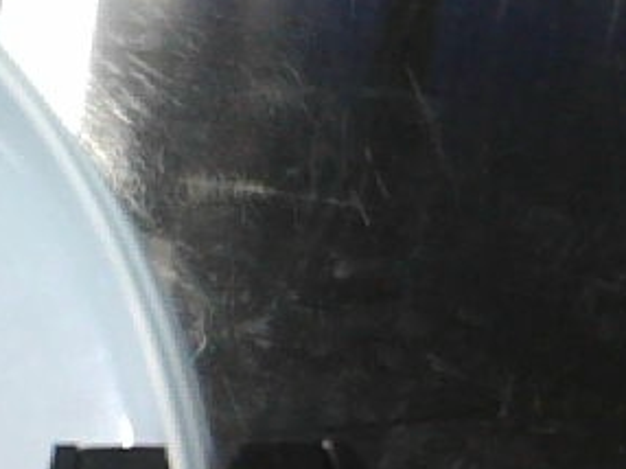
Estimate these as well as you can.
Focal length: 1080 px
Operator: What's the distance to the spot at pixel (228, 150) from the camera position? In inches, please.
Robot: Around 15.8 in.
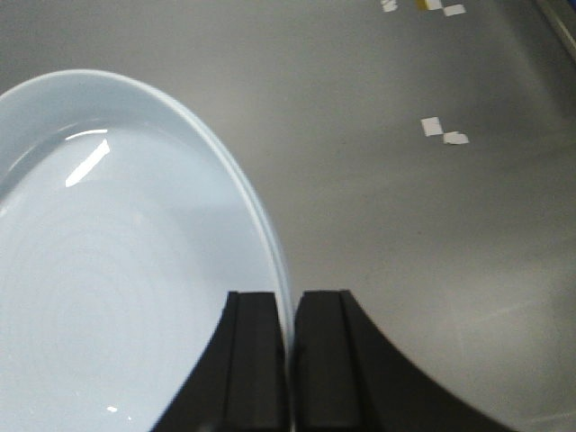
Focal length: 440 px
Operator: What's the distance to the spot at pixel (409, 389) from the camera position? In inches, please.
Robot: Around 2.9 in.
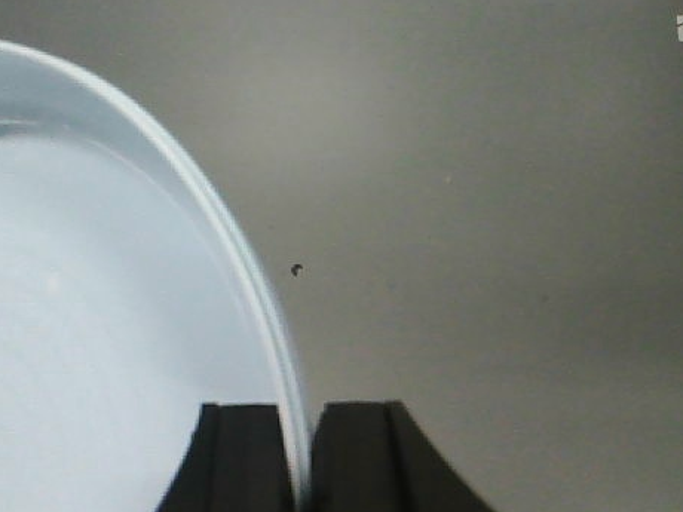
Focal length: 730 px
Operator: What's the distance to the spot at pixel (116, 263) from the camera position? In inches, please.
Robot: Around 5.7 in.
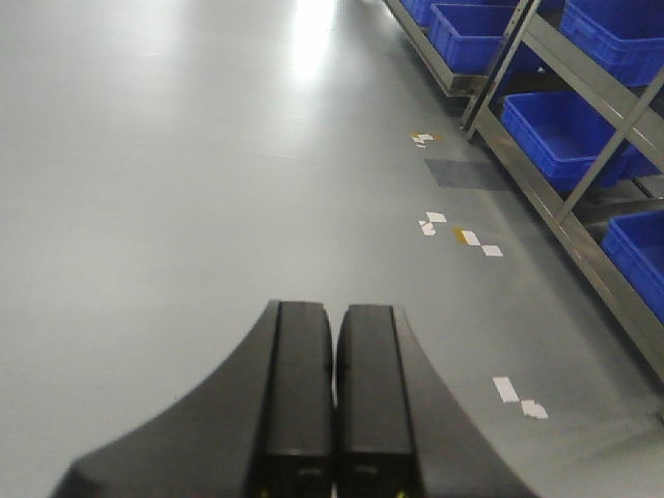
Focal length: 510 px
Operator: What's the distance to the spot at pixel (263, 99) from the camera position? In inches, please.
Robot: Around 86.3 in.
